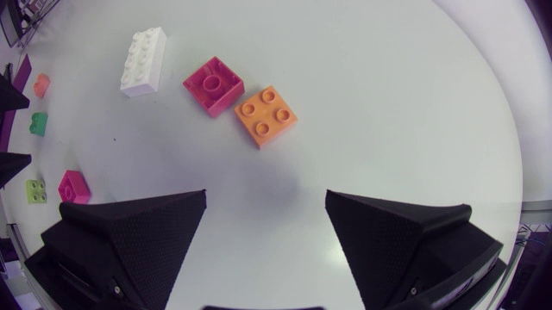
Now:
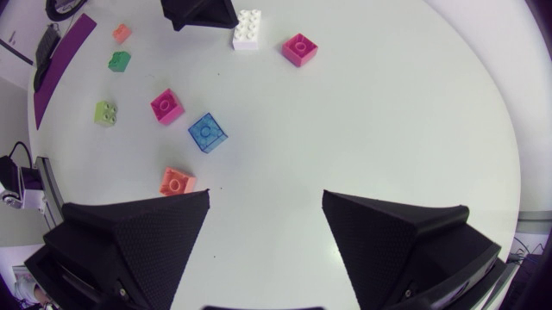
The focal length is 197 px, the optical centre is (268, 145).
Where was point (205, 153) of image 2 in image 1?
hidden
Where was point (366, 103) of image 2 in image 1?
[334, 156]
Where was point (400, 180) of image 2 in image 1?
hidden
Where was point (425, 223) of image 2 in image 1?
on the gripper
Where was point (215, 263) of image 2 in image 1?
out of view
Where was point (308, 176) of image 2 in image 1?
[248, 279]
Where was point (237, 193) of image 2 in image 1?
hidden
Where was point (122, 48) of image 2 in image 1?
[43, 104]
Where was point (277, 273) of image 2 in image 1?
out of view
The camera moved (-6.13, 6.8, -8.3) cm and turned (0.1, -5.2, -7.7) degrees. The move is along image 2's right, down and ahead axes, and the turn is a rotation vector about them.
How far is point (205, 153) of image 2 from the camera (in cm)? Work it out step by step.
In image 1: hidden, so can't triangulate
Depth by eye ≈ 21.7 cm
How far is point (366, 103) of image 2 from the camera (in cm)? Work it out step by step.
In image 1: (334, 156)
Lens distortion: too large to triangulate
Depth by eye ≈ 22.1 cm
